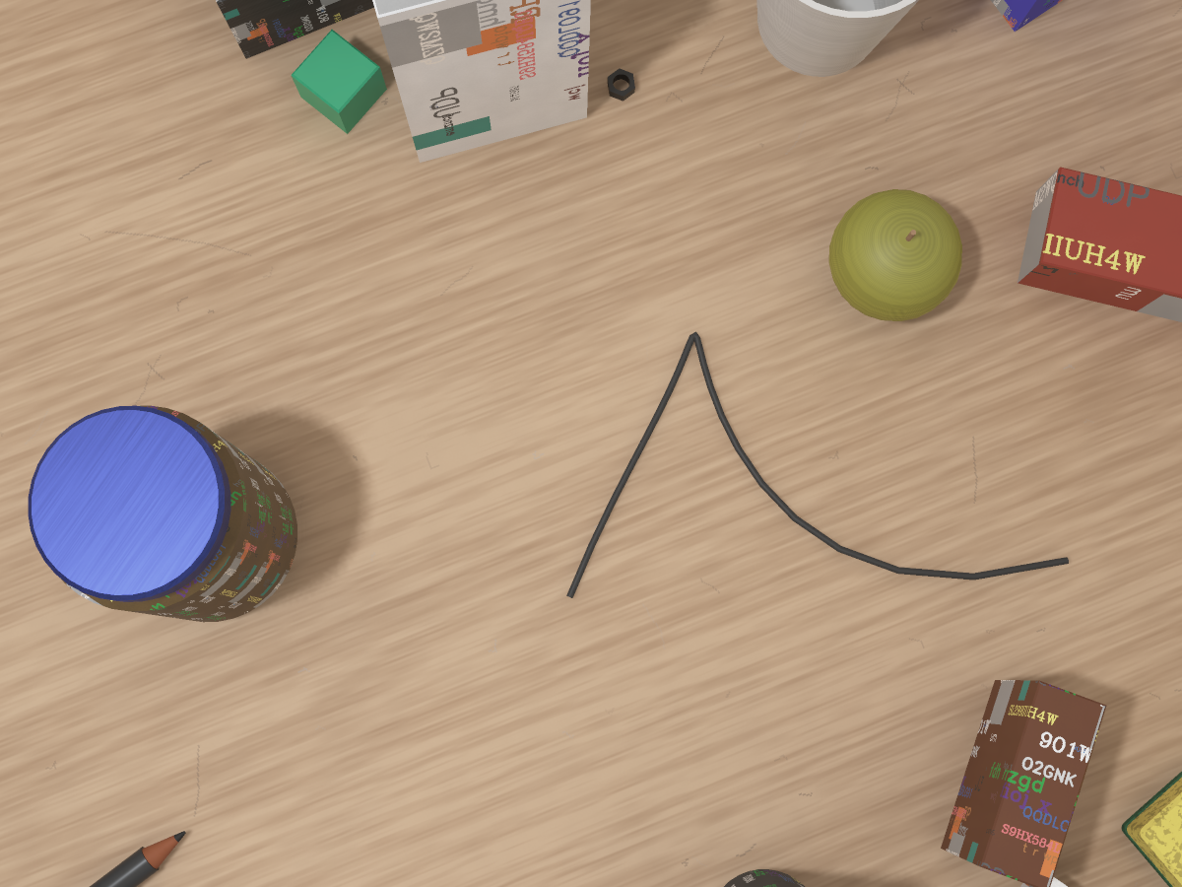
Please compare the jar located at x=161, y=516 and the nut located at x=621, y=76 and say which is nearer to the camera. Out of the jar located at x=161, y=516 and the nut located at x=621, y=76, closest to the camera is the jar.
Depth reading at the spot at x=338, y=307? The spot at x=338, y=307 is at a depth of 0.745 metres.
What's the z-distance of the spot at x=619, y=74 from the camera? From the lens, the spot at x=619, y=74 is about 0.758 metres away.
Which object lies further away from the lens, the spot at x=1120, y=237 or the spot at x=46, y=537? Comparing the spot at x=46, y=537 and the spot at x=1120, y=237, the more distant object is the spot at x=1120, y=237.
